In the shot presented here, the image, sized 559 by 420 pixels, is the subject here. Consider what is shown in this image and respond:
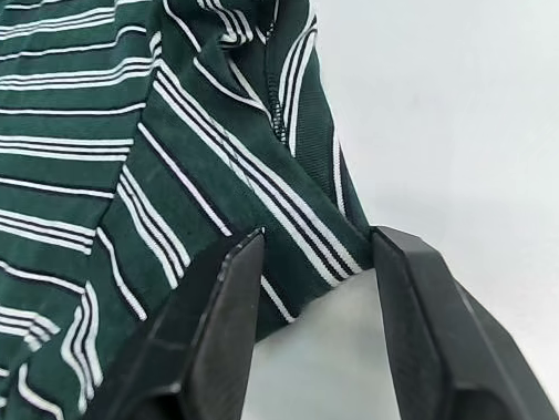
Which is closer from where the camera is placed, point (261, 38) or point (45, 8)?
point (261, 38)

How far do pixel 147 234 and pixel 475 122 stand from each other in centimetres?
11.9

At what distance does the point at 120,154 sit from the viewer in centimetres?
15.2

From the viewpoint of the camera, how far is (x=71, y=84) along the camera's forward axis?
0.187 metres

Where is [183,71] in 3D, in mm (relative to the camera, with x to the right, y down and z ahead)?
(-38, -56, 144)

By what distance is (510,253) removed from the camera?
0.090 m

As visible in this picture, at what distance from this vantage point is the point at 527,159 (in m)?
0.096

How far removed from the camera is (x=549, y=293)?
3.31 inches

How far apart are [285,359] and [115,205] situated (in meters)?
0.092

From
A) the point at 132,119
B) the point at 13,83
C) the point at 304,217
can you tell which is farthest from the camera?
the point at 13,83

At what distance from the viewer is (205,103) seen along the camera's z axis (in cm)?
13.2

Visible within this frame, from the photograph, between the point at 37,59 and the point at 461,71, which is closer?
the point at 461,71

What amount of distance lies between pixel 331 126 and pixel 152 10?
4.28 inches

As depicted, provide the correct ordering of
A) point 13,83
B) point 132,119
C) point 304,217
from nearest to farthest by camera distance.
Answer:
point 304,217 → point 132,119 → point 13,83

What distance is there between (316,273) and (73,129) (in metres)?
0.144

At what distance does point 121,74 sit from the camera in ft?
0.557

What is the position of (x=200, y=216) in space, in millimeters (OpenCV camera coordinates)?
(-27, 2, 120)

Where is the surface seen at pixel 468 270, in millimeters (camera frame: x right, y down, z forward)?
(55, 18, 93)

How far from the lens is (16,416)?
12.7 cm

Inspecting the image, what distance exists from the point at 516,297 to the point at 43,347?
168mm

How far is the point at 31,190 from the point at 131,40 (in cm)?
8.5

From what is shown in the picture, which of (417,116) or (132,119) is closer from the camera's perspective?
(417,116)

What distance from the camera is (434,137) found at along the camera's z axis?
108 mm
